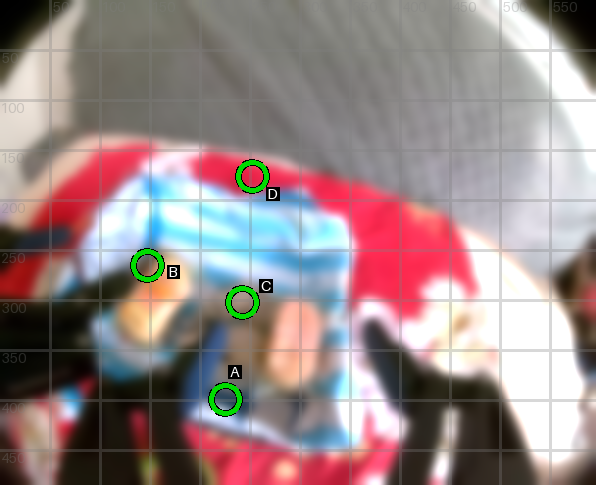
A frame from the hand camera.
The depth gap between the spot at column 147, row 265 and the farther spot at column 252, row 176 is 13.6 centimeters.
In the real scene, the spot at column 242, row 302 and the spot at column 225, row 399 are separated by 8.9 centimeters, point to point.
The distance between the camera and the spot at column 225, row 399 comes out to 16.5 centimeters.
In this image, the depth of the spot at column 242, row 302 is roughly 19.6 centimeters.
